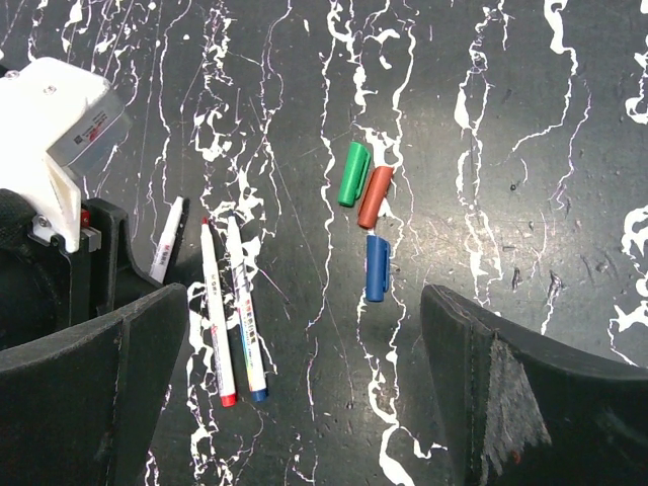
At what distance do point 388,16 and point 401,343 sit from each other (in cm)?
22.6

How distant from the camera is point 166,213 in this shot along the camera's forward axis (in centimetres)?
30.7

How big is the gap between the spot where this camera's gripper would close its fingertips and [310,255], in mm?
126

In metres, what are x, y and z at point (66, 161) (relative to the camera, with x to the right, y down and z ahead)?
(-0.105, -0.035, 0.160)

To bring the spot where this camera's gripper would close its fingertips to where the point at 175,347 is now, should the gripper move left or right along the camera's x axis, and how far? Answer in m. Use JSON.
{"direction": "left", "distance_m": 0.043}

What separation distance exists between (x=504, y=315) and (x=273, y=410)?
0.162m

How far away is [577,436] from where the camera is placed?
62 millimetres

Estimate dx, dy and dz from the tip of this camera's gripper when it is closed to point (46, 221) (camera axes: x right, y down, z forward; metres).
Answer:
(-0.115, -0.028, 0.025)

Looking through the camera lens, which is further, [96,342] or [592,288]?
[592,288]

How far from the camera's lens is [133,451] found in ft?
0.341

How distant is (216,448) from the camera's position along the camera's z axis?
27.7 cm

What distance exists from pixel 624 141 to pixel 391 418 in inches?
8.64

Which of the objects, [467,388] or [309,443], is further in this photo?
[309,443]

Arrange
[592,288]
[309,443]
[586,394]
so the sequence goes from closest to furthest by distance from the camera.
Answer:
[586,394] < [592,288] < [309,443]

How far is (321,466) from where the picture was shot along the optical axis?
0.845ft

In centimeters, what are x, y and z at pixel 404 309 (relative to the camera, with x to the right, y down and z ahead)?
(5.1, 4.0, 25.6)

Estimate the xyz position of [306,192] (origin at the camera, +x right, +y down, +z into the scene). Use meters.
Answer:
(-0.013, -0.038, 0.281)

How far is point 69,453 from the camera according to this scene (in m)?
0.077

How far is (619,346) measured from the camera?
0.735ft

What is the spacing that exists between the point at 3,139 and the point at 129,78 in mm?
207

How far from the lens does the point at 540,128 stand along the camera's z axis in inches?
9.72

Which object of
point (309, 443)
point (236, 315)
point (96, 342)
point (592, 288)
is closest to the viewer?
point (96, 342)

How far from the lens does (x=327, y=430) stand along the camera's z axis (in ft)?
0.850

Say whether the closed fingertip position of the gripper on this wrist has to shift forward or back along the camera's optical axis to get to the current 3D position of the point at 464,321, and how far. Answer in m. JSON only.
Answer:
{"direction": "back", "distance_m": 0.043}

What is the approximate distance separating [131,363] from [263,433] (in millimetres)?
193

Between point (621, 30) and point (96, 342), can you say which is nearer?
point (96, 342)

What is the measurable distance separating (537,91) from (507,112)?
2.2cm
